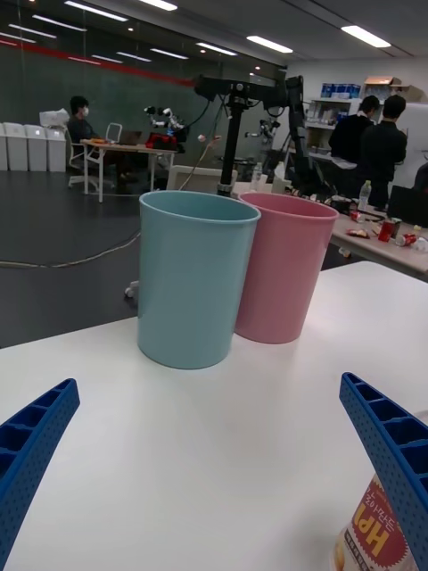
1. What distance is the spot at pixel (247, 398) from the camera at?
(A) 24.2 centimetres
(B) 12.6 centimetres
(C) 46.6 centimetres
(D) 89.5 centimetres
C
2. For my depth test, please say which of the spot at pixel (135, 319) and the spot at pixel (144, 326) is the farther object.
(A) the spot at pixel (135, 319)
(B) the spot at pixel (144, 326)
A
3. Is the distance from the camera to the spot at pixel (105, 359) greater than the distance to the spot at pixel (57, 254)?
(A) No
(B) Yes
A
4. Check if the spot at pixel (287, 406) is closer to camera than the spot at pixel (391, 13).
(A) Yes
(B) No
A
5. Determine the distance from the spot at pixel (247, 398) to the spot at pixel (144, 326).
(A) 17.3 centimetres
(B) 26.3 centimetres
A
